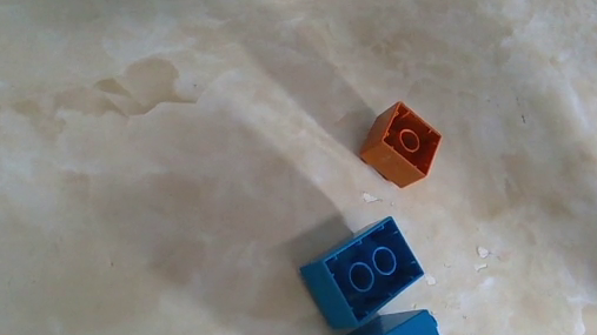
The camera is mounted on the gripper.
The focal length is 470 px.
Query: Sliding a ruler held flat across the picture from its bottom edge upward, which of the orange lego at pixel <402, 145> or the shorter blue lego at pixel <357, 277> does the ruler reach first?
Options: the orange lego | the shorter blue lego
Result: the shorter blue lego
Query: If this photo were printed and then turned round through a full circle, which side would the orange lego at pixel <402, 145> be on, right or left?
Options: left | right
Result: right
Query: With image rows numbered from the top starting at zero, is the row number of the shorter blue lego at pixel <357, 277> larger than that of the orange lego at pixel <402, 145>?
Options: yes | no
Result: yes
